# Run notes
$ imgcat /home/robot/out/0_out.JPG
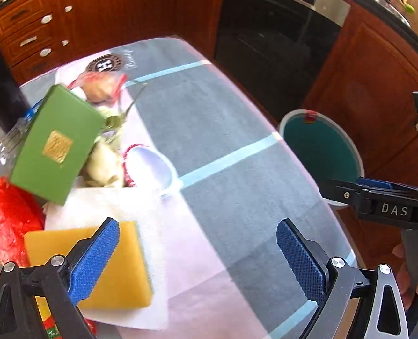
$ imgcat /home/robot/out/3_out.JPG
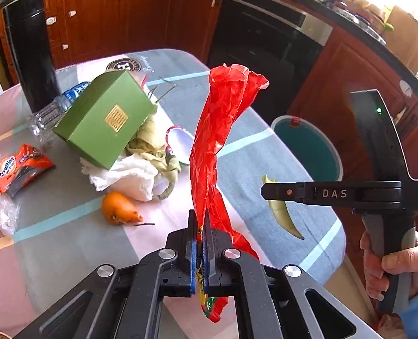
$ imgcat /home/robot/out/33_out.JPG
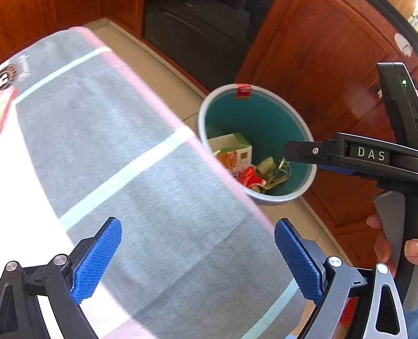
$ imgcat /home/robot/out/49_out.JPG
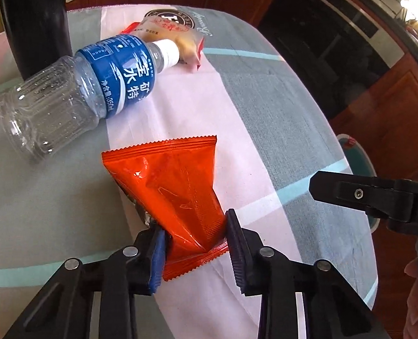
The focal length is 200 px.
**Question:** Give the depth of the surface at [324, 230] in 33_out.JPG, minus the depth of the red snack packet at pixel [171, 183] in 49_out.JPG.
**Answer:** 0.654 m

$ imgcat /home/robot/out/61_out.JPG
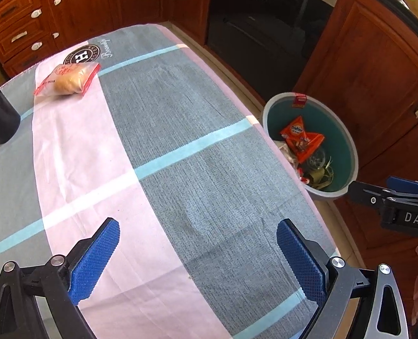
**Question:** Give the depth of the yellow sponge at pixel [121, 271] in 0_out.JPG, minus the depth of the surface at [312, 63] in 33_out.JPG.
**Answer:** -0.292 m

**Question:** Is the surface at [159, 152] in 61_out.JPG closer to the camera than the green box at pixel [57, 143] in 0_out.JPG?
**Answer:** no

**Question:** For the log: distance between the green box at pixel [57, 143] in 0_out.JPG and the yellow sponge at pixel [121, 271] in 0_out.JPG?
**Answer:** 0.116 m

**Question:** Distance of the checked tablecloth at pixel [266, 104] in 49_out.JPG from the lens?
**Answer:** 0.225 m

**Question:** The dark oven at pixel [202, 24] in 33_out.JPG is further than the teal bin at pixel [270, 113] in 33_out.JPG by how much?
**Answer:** 0.155 m

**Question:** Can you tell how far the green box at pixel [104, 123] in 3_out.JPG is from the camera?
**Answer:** 0.174 m

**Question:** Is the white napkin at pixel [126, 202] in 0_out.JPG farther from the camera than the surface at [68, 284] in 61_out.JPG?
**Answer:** yes

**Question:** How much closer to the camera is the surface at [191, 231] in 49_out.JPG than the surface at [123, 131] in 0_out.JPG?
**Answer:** 0.142 m

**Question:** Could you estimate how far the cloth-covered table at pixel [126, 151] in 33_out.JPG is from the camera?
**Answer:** 0.187 m

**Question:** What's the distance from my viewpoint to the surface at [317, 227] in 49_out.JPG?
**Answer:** 0.180 m

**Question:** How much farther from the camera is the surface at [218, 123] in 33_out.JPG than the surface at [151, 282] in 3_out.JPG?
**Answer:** 0.343 m

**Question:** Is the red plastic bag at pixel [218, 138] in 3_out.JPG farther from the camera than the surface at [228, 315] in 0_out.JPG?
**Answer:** no

